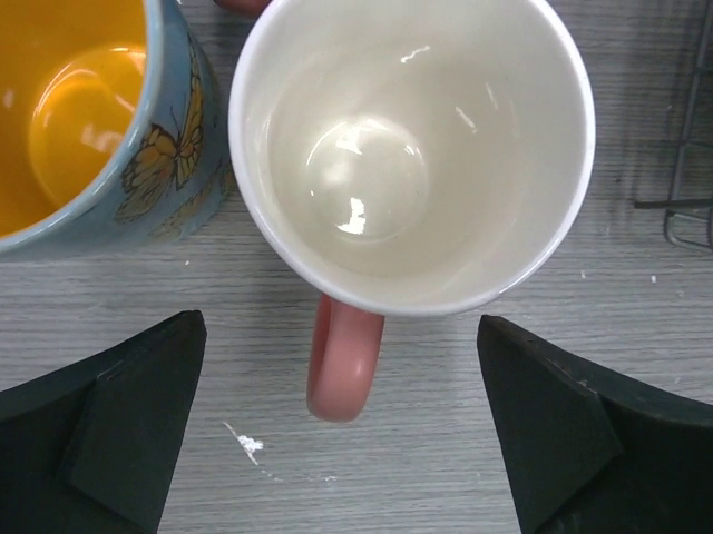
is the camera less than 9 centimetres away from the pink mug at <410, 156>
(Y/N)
N
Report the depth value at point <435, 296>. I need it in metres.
0.11 metres, roughly.
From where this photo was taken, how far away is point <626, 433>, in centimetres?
I'd estimate 7 centimetres.
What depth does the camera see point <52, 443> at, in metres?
Close to 0.07 metres.
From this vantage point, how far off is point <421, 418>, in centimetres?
That's 21 centimetres.
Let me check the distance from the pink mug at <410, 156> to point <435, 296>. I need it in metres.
I get 0.11 metres.
